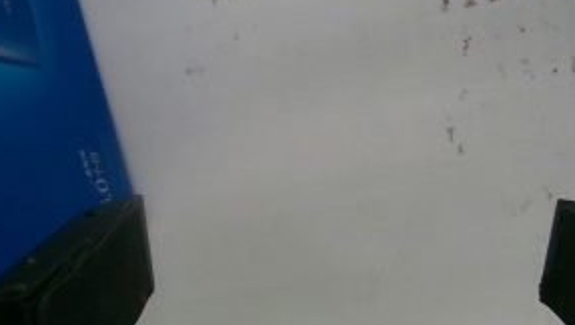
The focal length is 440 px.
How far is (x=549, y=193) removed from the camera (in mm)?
223

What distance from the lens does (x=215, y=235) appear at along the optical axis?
0.254m

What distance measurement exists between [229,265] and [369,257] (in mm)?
82

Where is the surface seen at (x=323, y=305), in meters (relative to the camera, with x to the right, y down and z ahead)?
(0.021, 0.084, 0.250)

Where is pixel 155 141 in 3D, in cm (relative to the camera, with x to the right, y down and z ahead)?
(-7.5, -1.2, 25.1)

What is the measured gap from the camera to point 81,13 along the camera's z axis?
0.245m

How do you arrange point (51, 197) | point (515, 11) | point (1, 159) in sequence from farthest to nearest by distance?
point (515, 11) > point (51, 197) > point (1, 159)

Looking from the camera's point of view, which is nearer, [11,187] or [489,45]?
[11,187]

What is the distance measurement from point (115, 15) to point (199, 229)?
128 mm

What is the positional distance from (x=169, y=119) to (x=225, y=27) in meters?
0.060

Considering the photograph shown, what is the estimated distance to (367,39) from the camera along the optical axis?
0.227 meters

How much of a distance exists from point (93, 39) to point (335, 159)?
151 mm

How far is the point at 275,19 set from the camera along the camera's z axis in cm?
23.2

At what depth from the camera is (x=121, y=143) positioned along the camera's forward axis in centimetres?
25.5

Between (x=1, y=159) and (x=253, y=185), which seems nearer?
(x=1, y=159)

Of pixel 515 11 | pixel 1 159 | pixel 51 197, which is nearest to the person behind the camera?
pixel 1 159

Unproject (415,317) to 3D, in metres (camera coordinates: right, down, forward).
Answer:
(0.074, 0.089, 0.242)

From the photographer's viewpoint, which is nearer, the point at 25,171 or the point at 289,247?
the point at 25,171

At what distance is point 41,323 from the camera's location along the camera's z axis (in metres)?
0.060

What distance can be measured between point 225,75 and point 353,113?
7.2 cm

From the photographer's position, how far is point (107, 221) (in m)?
0.084

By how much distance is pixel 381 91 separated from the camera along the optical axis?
22.9 cm

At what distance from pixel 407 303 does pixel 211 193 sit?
12.9 cm
